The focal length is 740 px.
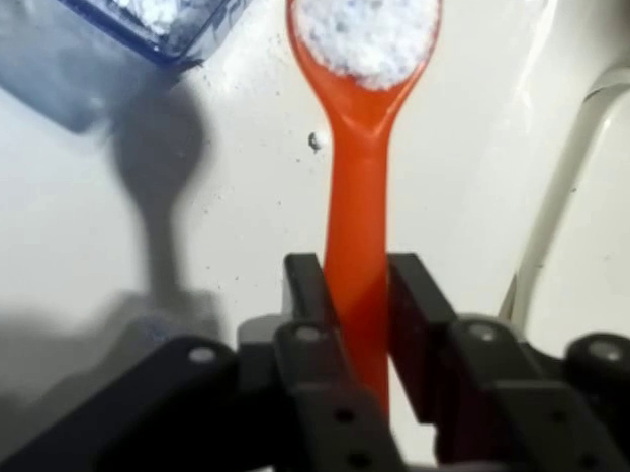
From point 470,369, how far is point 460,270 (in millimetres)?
150

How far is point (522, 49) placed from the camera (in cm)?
26.1

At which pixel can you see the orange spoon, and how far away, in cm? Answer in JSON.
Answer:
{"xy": [358, 184], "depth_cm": 16.1}

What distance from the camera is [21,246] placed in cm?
25.3

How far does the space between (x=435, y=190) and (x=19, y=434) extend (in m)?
0.172

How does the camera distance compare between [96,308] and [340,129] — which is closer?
[340,129]

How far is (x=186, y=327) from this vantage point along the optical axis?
10.35 inches

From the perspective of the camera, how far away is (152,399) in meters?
0.105

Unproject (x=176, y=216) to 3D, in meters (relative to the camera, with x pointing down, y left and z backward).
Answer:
(-0.007, 0.049, -0.258)

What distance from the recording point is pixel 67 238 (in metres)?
0.255

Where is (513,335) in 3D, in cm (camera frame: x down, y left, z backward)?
(1.7, -3.4, -13.4)

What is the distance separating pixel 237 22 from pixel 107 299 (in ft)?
0.353

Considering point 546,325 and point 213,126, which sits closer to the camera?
point 213,126

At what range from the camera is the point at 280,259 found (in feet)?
0.863

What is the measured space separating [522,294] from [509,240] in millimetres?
24

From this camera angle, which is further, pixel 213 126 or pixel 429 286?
pixel 213 126

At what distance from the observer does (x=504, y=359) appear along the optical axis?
12.5cm

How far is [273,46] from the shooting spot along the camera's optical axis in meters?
0.254
